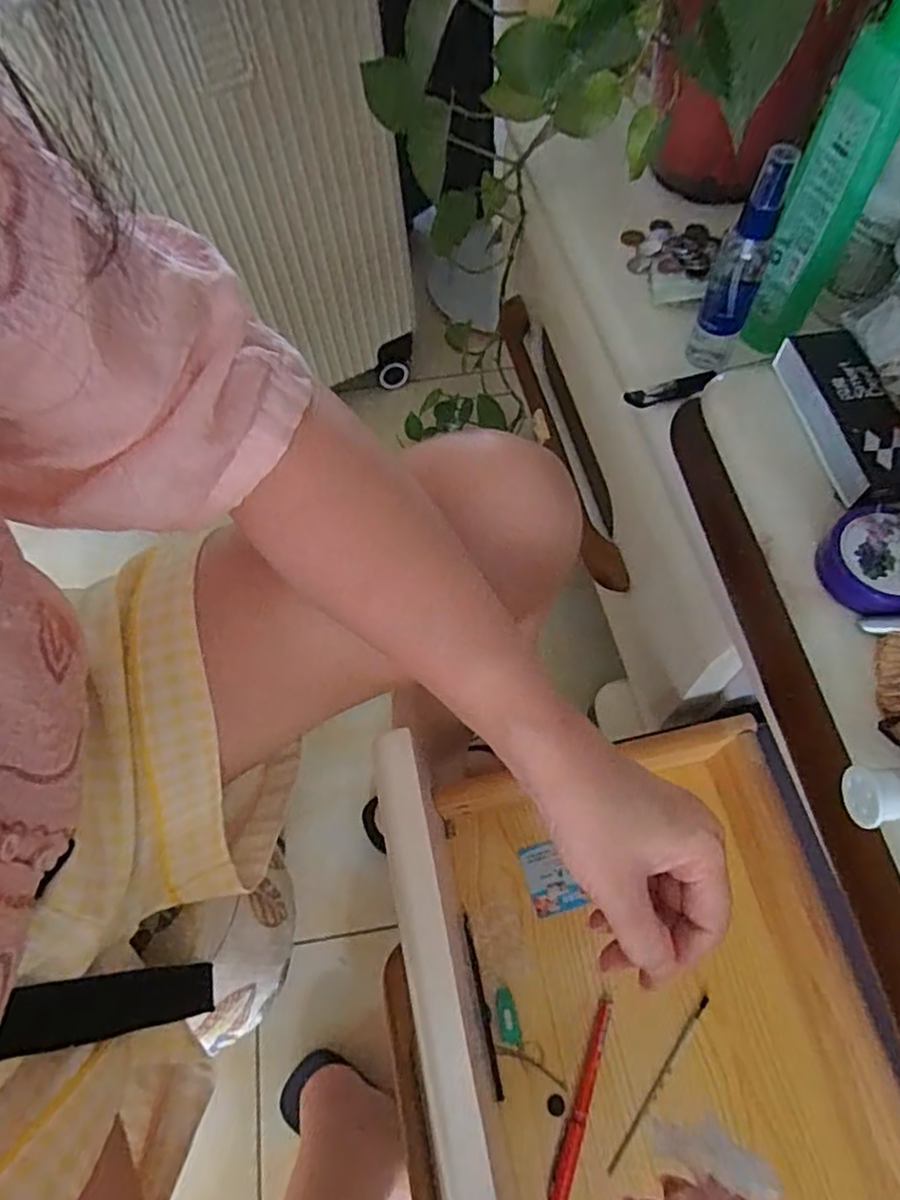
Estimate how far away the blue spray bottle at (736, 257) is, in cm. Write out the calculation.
Endpoints: (779, 144), (704, 371)
Physical size ~ 15.5 cm
Apparent size = sqrt((779 - 704)**2 + (371 - 144)**2) = 239 px
Focal length ~ 630 px
Distance from the camera = focal length * physical size / apparent size = 630 * 15.5 / 239 = 40.9 cm
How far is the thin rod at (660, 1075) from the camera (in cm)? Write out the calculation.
Endpoints: (706, 994), (609, 1177)
Physical size ~ 14.6 cm
Apparent size = sqrt((706 - 609)**2 + (1177 - 994)**2) = 207 px
Distance from the camera = focal length * physical size / apparent size = 630 * 14.6 / 207 = 44.4 cm
